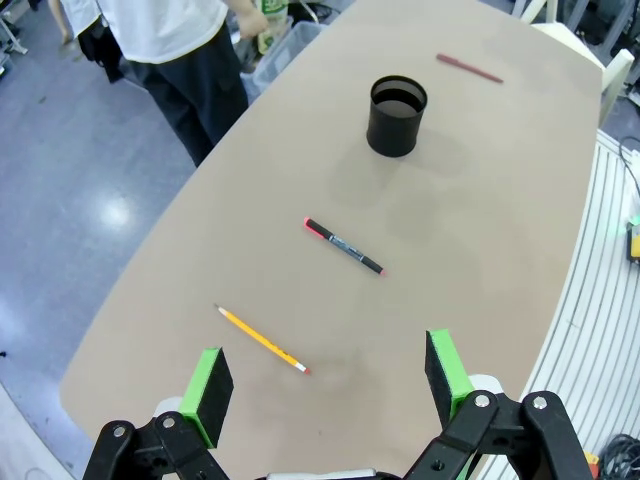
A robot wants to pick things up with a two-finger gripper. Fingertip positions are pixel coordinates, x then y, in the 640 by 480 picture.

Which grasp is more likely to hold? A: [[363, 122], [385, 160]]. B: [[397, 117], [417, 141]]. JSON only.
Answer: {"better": "B", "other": "slips"}

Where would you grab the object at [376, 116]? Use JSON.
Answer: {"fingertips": [[364, 122], [425, 130]]}

